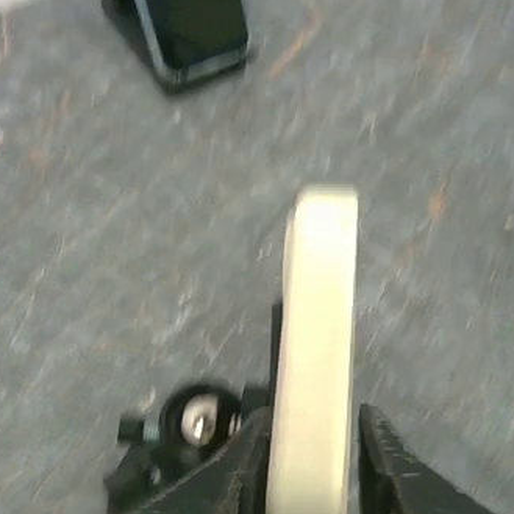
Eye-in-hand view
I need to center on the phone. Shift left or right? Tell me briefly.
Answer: Should be left.
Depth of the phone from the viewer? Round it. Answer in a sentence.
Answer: That's 16 inches.
